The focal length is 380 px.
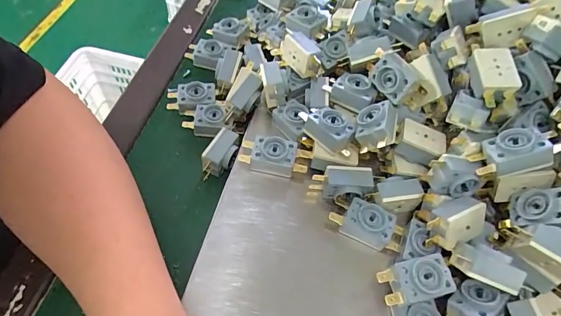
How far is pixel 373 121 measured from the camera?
0.29 m

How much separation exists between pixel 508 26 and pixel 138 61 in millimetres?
1042

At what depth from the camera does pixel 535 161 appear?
261 millimetres

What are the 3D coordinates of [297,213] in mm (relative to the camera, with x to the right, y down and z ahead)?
(14, 45, 308)

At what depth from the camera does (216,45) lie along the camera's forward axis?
0.41 metres

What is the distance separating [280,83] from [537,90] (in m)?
0.20

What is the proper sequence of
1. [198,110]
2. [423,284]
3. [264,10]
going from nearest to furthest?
[423,284]
[198,110]
[264,10]

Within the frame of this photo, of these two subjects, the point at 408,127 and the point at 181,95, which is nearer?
the point at 408,127

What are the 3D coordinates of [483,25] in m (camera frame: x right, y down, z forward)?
(0.166, -0.108, 0.311)

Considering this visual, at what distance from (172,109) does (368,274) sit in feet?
0.79

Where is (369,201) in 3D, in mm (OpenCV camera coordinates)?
(70, 34, 297)

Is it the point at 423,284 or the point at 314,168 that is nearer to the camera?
the point at 423,284

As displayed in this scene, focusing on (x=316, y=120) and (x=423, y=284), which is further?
(x=316, y=120)

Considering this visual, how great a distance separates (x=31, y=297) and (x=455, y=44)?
375 millimetres

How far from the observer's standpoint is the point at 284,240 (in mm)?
294

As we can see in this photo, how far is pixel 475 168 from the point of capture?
0.915 feet

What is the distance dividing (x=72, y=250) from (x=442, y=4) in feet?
1.15

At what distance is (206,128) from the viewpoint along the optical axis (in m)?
0.36

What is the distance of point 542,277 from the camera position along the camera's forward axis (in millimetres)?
261

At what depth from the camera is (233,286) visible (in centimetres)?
27.1

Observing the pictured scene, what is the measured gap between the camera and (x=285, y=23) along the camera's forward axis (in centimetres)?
39.8

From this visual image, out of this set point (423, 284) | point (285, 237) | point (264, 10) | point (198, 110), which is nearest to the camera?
point (423, 284)

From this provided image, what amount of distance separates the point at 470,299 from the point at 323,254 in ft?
0.33
